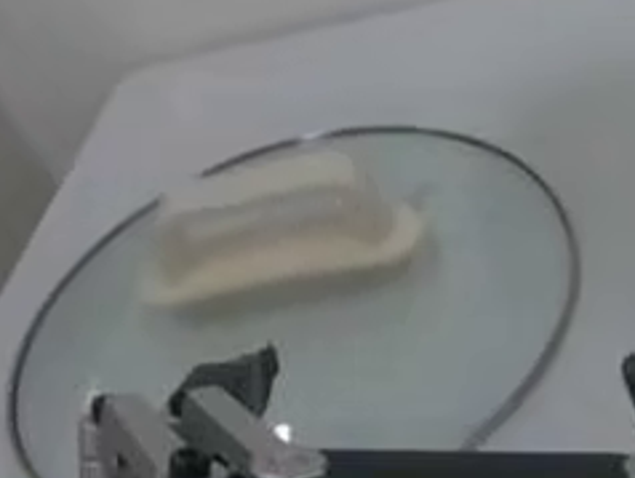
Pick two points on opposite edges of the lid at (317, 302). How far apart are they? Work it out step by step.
Real span ≈ 28.6 cm
Edge pixels: (22, 350), (577, 261)
Apparent span = √((577 − 22)² + (350 − 261)²) = 562 px
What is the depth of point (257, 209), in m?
0.414
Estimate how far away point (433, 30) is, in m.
0.664
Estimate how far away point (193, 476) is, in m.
0.150
